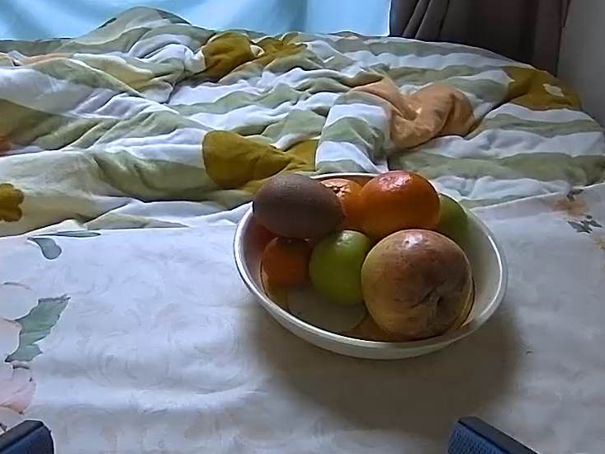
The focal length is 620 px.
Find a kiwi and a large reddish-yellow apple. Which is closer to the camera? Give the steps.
Kiwi: at (298, 206), depth ≈ 40.1 cm
Large reddish-yellow apple: at (418, 285), depth ≈ 34.7 cm
Compare the depths: 34.7 < 40.1
Answer: large reddish-yellow apple
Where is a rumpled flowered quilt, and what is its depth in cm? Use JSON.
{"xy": [3, 139], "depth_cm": 91.4}
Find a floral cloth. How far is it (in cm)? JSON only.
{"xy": [168, 411], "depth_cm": 36.0}
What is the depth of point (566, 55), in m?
1.301
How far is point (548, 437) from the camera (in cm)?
34.2
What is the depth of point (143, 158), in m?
0.853
